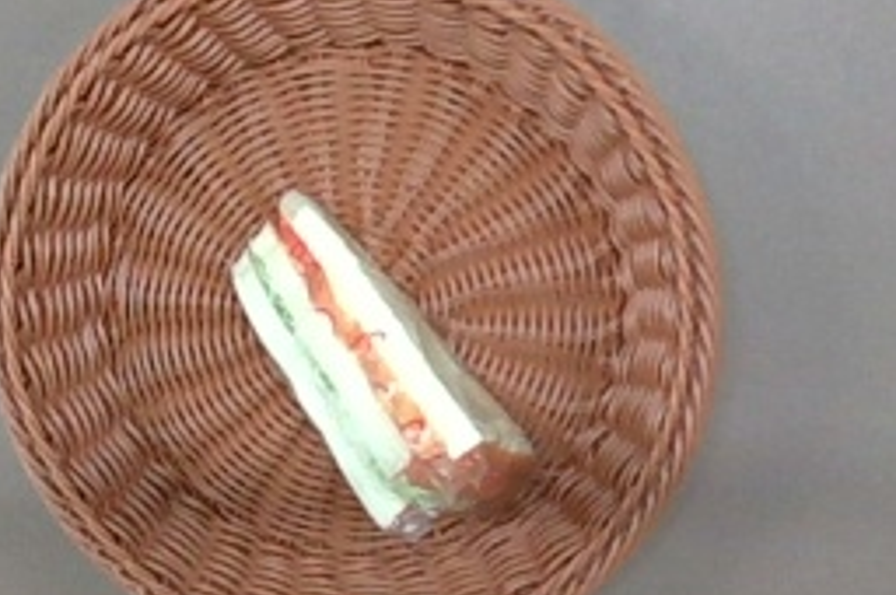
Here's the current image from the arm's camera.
- Standing equally far from each, which of the sandwich or the reddish-brown wicker basket located at 400,78 would call for the longer focal length to fill the shot?
- The sandwich
- Along a one-metre shelf, which could you line up fewer of, end to end: the reddish-brown wicker basket located at 400,78 or the sandwich?
- The reddish-brown wicker basket
